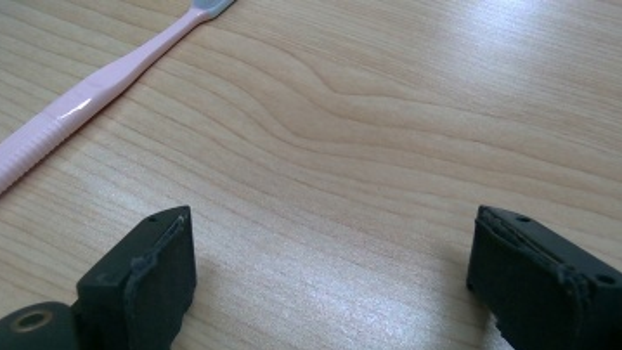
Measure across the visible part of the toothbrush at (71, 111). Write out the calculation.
Physical size ≈ 1.1 cm
Edge pixels: (59, 97), (81, 124)
Apparent size = √((81 - 59)² + (124 - 97)²) = 35 px
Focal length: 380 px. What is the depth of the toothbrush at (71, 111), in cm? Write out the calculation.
Depth = focal length × physical size / apparent size = 380 × 1.1 / 35 = 11.9 cm
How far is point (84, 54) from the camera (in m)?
0.151
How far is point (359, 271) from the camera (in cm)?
10.6
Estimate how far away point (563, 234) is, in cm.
11.2
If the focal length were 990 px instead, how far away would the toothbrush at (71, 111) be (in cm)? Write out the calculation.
Depth = focal length × physical size / apparent size = 990 × 1.1 / 35 = 31.1 cm
